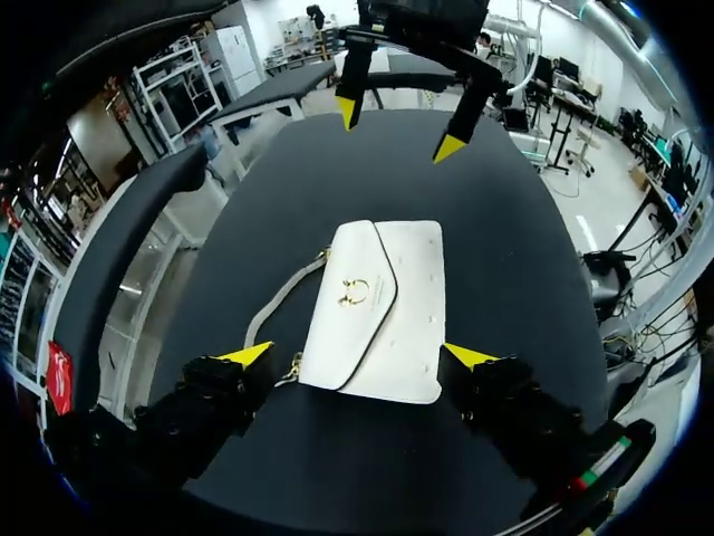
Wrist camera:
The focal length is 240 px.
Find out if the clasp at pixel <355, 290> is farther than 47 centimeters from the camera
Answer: no
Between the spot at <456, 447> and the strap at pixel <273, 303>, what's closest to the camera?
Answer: the spot at <456, 447>
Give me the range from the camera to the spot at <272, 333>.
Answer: 28.5 centimeters
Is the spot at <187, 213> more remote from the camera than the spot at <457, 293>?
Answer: yes
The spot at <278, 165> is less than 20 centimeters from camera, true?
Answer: no
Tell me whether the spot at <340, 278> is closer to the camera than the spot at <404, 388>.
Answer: no
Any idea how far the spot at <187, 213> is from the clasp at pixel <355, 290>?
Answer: 245.8 centimeters
